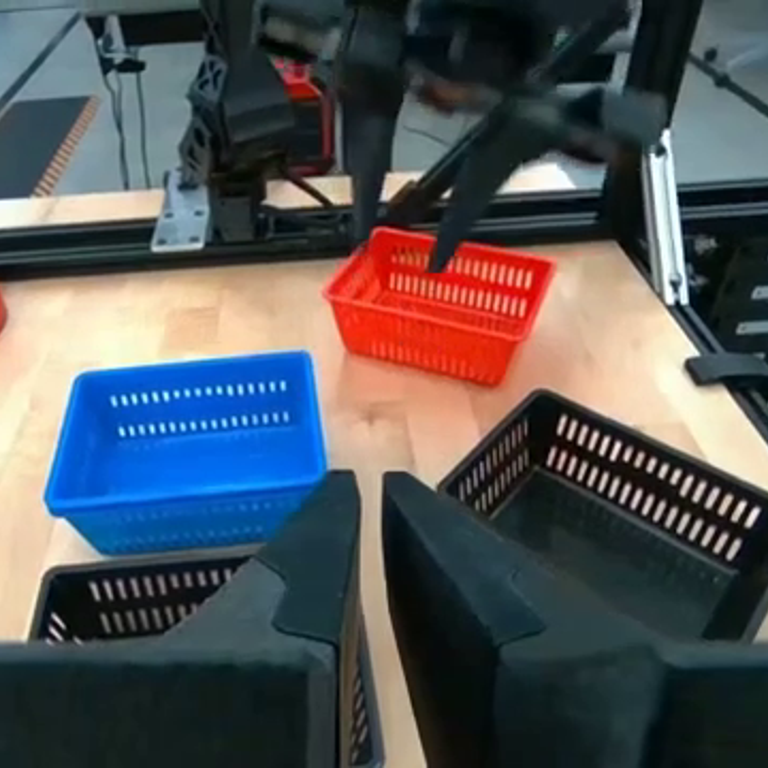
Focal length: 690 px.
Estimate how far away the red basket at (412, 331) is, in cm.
54.0
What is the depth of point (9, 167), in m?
2.93
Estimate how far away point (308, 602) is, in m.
0.07
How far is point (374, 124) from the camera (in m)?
0.30
